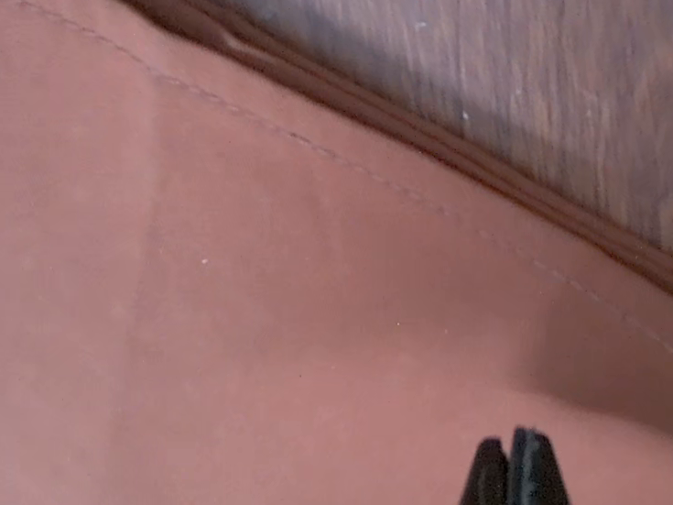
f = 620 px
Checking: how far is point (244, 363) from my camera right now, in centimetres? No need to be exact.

13 centimetres.

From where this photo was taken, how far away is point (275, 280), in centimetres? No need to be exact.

12 centimetres.

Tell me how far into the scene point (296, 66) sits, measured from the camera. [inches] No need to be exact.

4 inches.

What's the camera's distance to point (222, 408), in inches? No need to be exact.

5 inches.

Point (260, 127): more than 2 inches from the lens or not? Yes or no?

Yes.

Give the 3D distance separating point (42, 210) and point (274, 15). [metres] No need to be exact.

0.06 metres.

